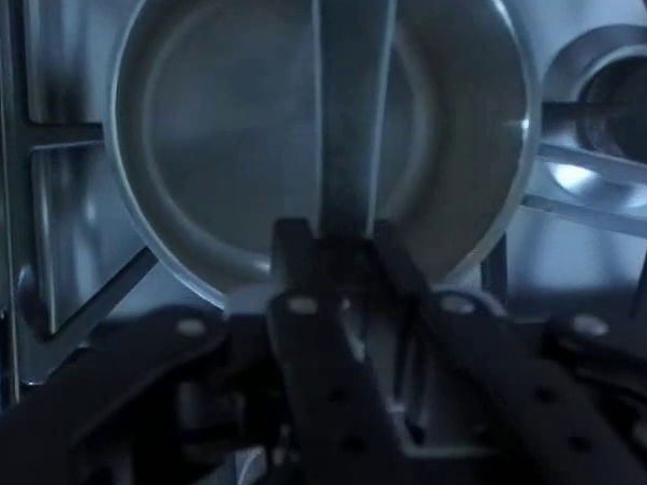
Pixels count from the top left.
Depth estimate for the point at <61, 428>, please. Answer in cm. Leave out the unit.
9.5
Which is farther from the spot the photo was taken from, the point at <237, 218> or the point at <509, 16>?
point at <237, 218>
Work out how far the point at <132, 264> is from the camera's viewpoint. Answer in cm. Leave out the unit.
40.6
Give me the depth of the point at <292, 346>. Answer in cm. Leave out the unit.
11.5
Given the point at <181, 341> and the point at <627, 27>, return the one farther from the camera.
point at <627, 27>
